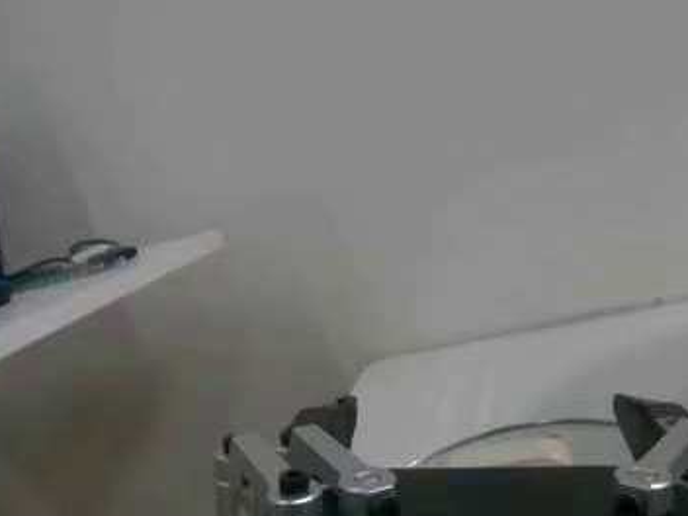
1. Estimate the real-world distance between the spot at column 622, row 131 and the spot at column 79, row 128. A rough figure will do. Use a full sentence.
Measured in 3D, the distance from the spot at column 622, row 131 to the spot at column 79, row 128 is 26 in.
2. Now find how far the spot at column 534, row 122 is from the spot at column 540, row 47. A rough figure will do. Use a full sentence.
The Euclidean distance from the spot at column 540, row 47 to the spot at column 534, row 122 measures 3 in.
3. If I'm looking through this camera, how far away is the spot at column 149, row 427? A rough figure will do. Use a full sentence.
Relative to the camera, the spot at column 149, row 427 sits at a depth of 37 in.
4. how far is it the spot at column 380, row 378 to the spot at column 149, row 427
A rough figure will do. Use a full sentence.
Measured in 3D, the distance from the spot at column 380, row 378 to the spot at column 149, row 427 is 15 in.
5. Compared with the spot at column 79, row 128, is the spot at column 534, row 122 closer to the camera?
yes
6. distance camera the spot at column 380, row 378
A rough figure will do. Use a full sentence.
In this image, the depth of the spot at column 380, row 378 is roughly 28 in.
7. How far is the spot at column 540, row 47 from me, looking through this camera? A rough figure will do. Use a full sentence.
As far as I can tell, the spot at column 540, row 47 is 26 in from the camera.
